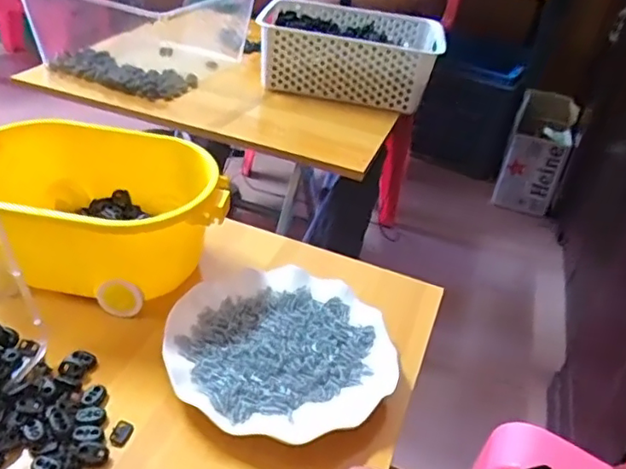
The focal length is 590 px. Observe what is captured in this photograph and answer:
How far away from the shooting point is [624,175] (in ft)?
5.628

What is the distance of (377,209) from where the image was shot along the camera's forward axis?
65.09 inches

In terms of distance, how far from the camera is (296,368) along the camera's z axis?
478 mm

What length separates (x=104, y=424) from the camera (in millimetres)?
425

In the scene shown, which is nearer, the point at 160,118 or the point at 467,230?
the point at 160,118

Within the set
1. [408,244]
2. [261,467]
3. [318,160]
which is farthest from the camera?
[408,244]

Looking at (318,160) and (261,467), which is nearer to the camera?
(261,467)

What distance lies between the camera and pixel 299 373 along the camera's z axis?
47.4cm

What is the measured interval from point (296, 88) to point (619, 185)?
1167 millimetres

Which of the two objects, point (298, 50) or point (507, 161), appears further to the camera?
point (507, 161)

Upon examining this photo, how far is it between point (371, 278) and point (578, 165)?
4.330 ft

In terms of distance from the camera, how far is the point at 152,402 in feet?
1.475

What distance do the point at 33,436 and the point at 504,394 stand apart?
115.1 cm

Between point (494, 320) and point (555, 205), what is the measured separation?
49.3 centimetres

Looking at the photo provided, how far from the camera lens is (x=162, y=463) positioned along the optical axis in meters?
0.409

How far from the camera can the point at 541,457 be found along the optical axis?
1.536 ft

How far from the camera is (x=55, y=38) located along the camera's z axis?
185.9cm

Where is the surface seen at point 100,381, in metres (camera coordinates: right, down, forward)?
(-0.166, 0.115, 0.457)

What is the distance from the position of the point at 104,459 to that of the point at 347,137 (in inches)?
23.87

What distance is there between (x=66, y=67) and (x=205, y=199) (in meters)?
0.614

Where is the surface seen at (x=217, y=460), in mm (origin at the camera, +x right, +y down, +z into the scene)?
(-67, 157, 414)

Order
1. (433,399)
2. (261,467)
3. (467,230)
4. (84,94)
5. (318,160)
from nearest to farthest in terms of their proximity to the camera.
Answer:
(261,467) < (318,160) < (84,94) < (433,399) < (467,230)

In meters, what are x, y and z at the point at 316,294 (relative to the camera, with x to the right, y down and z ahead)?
(0.003, 0.055, 0.547)
